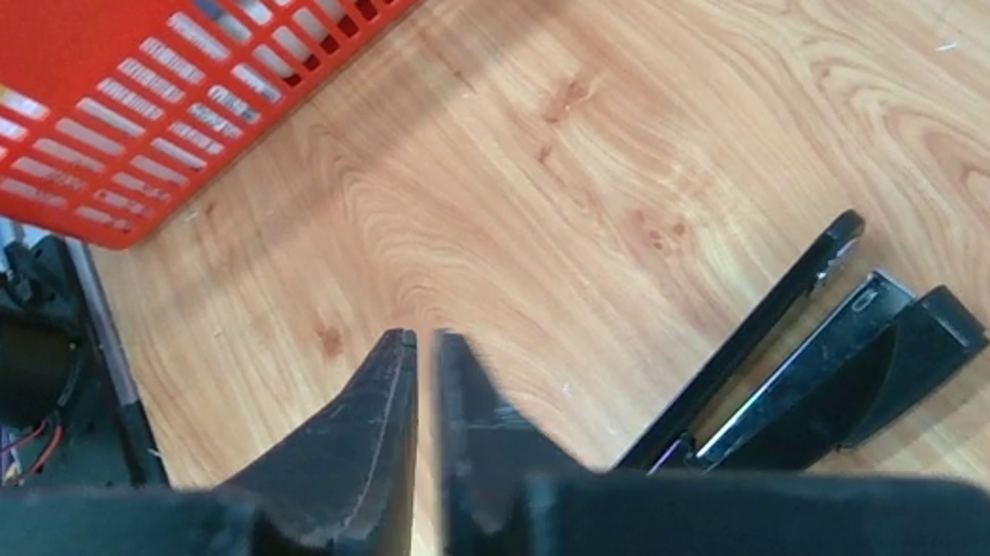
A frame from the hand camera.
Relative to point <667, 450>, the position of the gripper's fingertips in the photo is higher.
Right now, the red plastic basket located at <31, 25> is 286mm from the gripper tips.
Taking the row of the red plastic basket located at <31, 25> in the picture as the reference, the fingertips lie below it.
